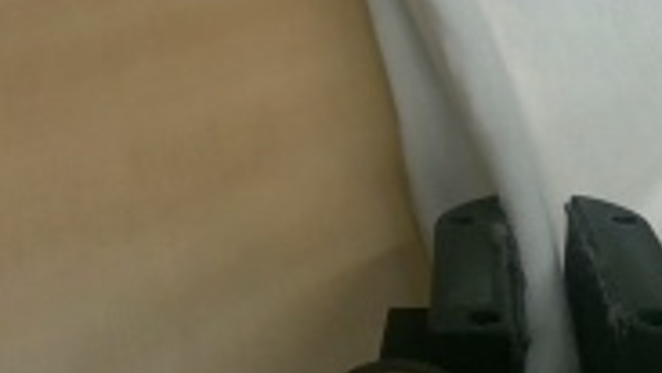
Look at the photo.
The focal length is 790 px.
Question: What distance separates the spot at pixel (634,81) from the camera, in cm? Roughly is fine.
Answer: Roughly 14 cm

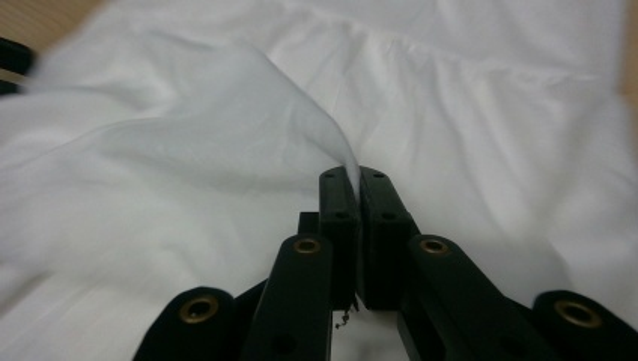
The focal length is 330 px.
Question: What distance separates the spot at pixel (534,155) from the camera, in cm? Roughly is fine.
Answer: Roughly 18 cm

